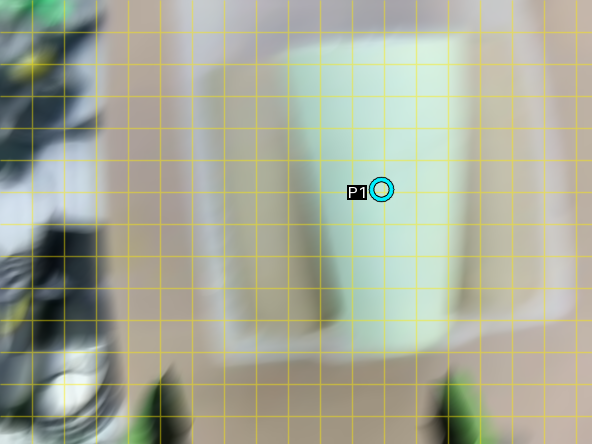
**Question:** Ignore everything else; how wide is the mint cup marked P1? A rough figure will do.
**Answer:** 68 mm

